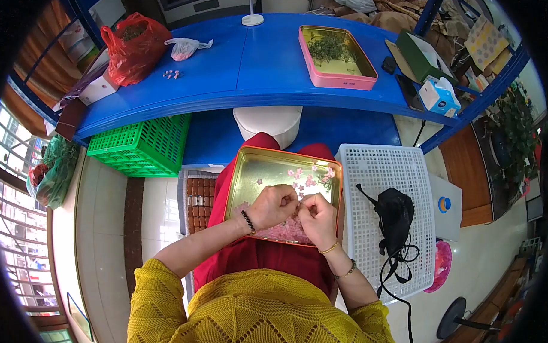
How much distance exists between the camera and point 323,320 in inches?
6.92

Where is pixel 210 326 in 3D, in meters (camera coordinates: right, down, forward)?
(-0.072, 0.173, 0.142)

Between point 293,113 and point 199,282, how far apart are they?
28.68 inches

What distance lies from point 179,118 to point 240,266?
37.05 inches

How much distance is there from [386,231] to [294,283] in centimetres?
43.8

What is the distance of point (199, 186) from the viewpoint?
0.530 m

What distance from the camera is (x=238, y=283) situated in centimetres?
26.5

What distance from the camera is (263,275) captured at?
27.8cm

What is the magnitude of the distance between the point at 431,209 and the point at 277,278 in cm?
77.1

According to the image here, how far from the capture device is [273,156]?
46.1cm

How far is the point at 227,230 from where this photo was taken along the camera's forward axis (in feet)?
0.958

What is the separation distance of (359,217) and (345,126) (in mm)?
611

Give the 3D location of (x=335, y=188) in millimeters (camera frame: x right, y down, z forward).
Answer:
(154, 43, 442)

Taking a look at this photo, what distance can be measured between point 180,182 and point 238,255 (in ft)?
1.018

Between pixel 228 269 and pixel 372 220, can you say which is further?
pixel 372 220

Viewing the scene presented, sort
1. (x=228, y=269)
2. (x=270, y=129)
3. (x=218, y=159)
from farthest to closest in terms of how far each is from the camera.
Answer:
(x=218, y=159)
(x=270, y=129)
(x=228, y=269)

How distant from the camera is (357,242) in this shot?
1.851 ft

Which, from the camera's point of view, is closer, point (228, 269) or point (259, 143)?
point (228, 269)

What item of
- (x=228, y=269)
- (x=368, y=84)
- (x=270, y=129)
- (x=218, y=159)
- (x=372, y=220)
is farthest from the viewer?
(x=218, y=159)

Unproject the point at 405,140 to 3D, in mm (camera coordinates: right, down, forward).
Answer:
(988, -238, 1119)

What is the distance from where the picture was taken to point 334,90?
0.517 meters

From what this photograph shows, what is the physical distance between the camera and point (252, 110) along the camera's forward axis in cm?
79.1

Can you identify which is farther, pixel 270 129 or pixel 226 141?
pixel 226 141
